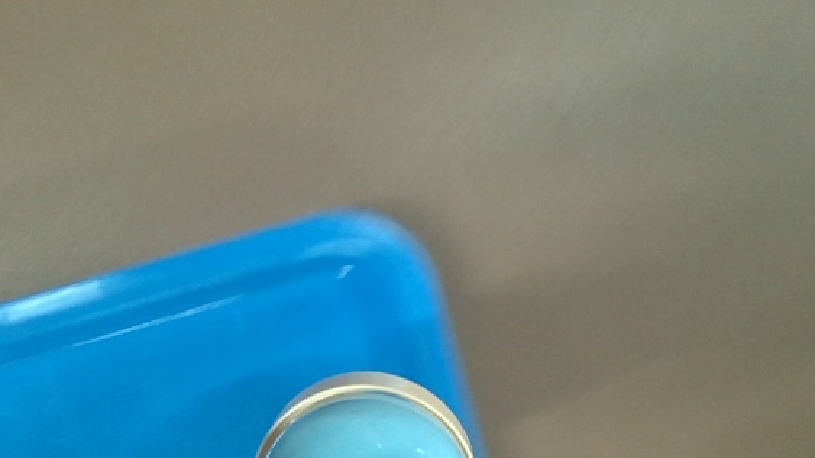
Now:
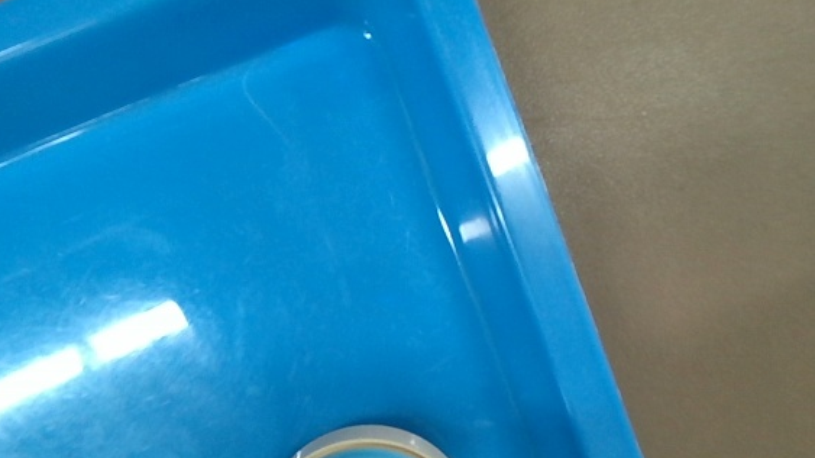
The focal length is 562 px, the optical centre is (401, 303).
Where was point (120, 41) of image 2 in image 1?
[186, 296]
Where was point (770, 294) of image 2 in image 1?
[612, 457]
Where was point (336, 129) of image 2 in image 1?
[333, 339]
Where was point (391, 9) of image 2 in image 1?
[381, 278]
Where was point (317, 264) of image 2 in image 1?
hidden
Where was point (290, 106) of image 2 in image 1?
[300, 321]
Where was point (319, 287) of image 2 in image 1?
hidden
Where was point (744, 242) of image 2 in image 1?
[600, 424]
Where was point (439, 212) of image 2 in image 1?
hidden
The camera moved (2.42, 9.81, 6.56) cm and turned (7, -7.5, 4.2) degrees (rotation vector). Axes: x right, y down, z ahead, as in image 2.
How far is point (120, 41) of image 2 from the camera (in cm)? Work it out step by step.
Same point in image 1: (186, 296)
Lens distortion: small
Without the rotation = (186, 296) rotated by (-7, 7.5, -4.2) degrees = (268, 377)
Parallax in y = 377 − 41 = 336 px
Pixels from centre = 377 − 303 = 74 px
Depth = (focal length × move down − pixels from centre × move ahead) ÷ parallax = (562 × 9.81 − 74 × 6.56) ÷ 336 = (5513.22 − 485.44) ÷ 336 = 5027.78 ÷ 336 = 15.0 cm
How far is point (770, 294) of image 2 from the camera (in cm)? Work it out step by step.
Same point in image 1: (612, 457)
Lens distortion: small
Without the rotation = (612, 457) rotated by (-7, 7.5, -4.2) degrees = (727, 526)
Parallax in y = 526 − 294 = 232 px
Pixels from centre = 526 − 303 = 223 px
Depth = (focal length × move down − pixels from centre × move ahead) ÷ parallax = (562 × 9.81 − 223 × 6.56) ÷ 232 = (5513.22 − 1462.88) ÷ 232 = 4050.34 ÷ 232 = 17.5 cm
